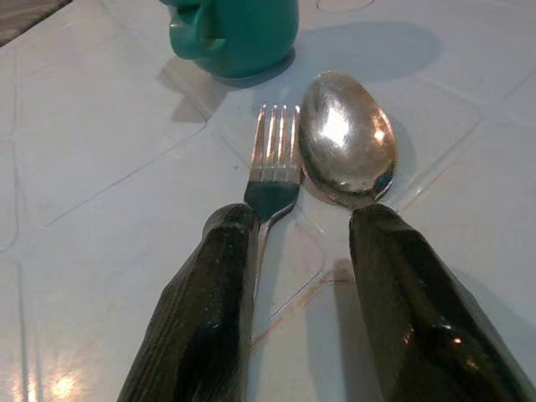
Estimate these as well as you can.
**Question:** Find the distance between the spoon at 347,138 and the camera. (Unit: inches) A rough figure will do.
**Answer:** 5 inches.

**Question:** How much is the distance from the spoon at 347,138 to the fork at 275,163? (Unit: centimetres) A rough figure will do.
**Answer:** 3 centimetres.

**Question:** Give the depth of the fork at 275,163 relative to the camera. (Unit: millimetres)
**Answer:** 145 millimetres.

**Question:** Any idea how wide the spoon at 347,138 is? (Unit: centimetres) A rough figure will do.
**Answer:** 4 centimetres.

